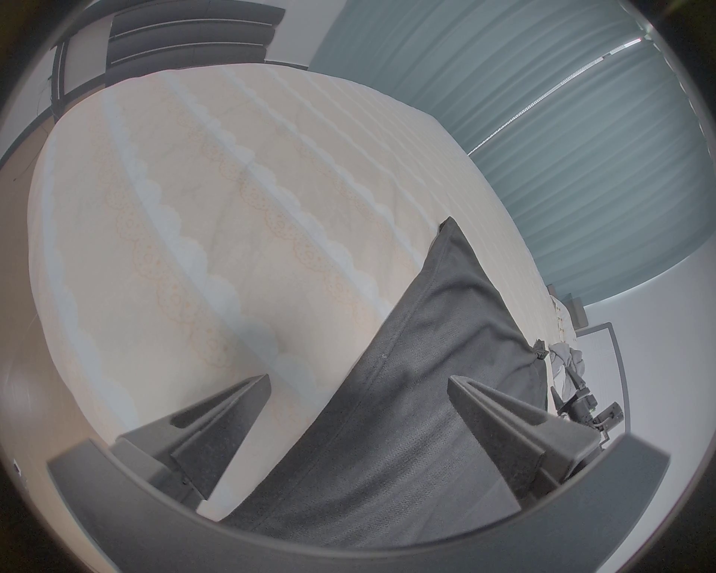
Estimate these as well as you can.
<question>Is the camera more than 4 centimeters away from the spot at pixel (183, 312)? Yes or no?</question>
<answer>yes</answer>
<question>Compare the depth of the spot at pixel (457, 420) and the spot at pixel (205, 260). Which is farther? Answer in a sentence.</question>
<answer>Of the spot at pixel (457, 420) and the spot at pixel (205, 260), the one sitting further away is the spot at pixel (457, 420).</answer>
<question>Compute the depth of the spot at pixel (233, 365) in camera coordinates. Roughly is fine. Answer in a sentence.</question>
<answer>The spot at pixel (233, 365) has a depth from the camera of 8 centimeters.</answer>
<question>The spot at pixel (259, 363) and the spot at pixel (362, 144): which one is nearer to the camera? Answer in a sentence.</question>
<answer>Out of the spot at pixel (259, 363) and the spot at pixel (362, 144), closest to the camera is the spot at pixel (259, 363).</answer>
